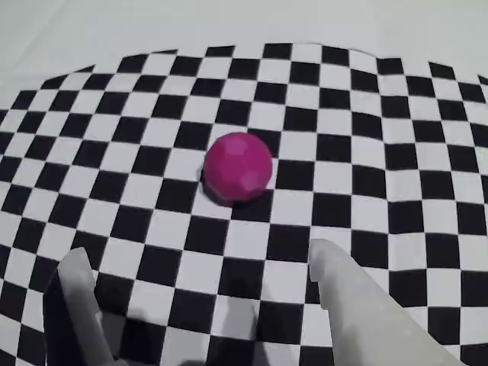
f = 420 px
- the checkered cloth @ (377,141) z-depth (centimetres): 23.8
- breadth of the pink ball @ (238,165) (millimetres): 32
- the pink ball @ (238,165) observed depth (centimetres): 19.1
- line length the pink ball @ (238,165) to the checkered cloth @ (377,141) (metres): 0.091
